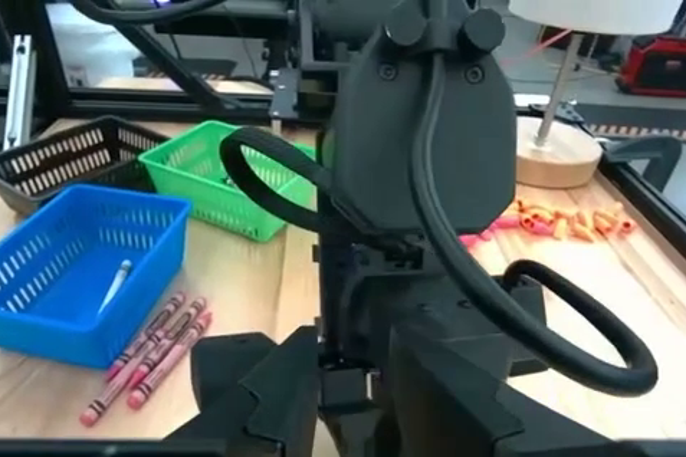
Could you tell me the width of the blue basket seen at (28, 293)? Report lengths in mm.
About 117 millimetres, judging by the image.
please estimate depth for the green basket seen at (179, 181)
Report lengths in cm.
Close to 43.0 centimetres.
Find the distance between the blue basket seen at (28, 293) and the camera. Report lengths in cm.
I'd say 35.6 centimetres.
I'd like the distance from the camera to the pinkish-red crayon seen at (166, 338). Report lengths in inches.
Somewhere near 13.2 inches.
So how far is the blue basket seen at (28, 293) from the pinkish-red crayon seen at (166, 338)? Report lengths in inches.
About 4.7 inches.
